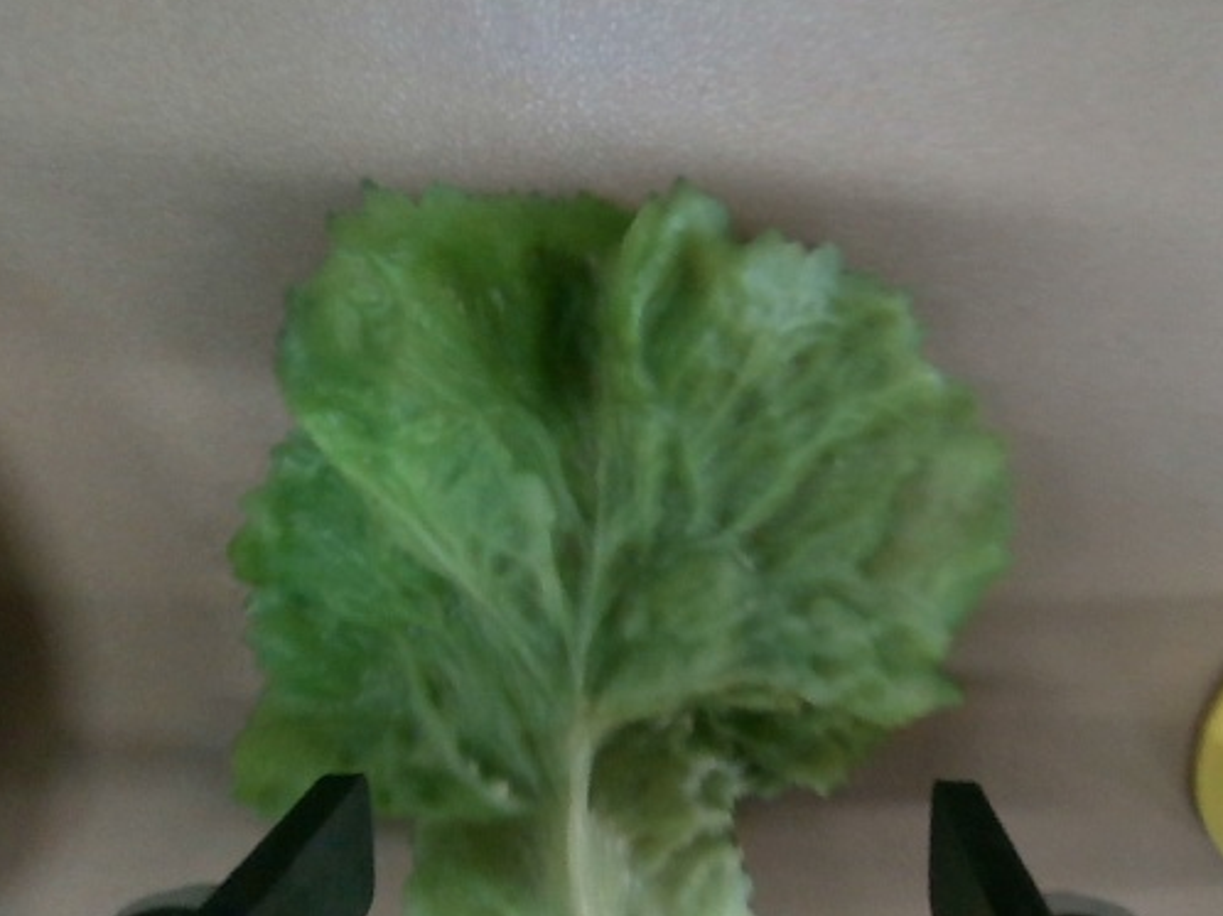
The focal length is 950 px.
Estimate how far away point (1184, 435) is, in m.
0.159
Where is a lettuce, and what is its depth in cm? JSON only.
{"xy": [627, 526], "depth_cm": 14.4}
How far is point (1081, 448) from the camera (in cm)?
15.9
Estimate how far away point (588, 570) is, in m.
0.145
